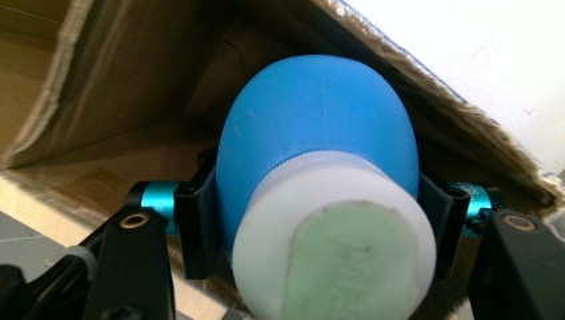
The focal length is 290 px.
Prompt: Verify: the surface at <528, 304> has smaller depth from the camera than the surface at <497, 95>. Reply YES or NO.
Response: YES.

